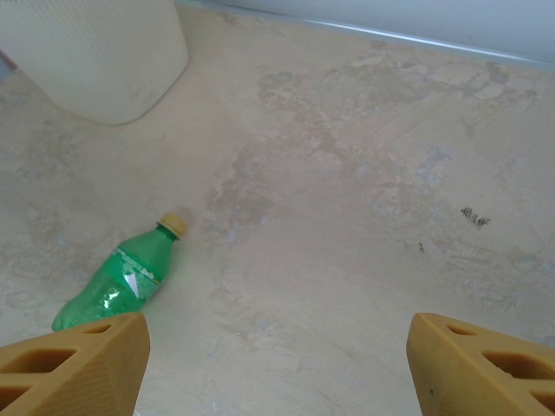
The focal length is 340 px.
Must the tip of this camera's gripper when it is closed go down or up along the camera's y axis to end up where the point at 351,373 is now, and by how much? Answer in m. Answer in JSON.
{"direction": "down", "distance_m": 0.126}

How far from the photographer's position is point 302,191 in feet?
1.404

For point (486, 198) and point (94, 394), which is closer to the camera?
point (94, 394)

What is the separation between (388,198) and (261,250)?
16.5 centimetres

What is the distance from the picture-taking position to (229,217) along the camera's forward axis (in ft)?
1.385

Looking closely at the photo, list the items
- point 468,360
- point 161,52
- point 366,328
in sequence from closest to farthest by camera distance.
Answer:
point 468,360
point 366,328
point 161,52

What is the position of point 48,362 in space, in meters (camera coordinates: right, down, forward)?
(-0.049, 0.034, 0.073)

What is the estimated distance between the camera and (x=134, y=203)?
44.8cm

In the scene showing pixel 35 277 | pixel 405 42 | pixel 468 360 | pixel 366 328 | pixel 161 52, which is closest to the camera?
pixel 468 360

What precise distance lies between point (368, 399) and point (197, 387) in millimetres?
165

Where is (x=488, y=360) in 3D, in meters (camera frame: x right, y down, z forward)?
(0.043, 0.031, 0.069)

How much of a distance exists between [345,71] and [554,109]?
283 millimetres

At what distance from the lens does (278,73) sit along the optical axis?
0.538m

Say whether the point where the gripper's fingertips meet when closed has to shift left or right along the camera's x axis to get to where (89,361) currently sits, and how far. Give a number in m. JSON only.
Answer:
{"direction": "left", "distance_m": 0.038}

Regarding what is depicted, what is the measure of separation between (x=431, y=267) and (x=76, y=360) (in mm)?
365

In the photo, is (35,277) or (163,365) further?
(35,277)

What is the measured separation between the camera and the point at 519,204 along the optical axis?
387 millimetres

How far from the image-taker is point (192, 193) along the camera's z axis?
0.446 meters

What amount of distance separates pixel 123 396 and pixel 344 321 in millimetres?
297

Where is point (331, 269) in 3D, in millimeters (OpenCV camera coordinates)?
(62, 70, 377)

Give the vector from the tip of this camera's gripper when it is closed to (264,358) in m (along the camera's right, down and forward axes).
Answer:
(-0.012, 0.118, 0.246)

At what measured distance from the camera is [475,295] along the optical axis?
346 millimetres

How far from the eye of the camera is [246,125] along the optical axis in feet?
1.616

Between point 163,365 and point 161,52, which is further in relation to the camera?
point 161,52

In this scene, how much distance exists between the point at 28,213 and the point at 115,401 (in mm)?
487

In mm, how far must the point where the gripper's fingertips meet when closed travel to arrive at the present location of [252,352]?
276

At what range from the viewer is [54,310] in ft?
1.274
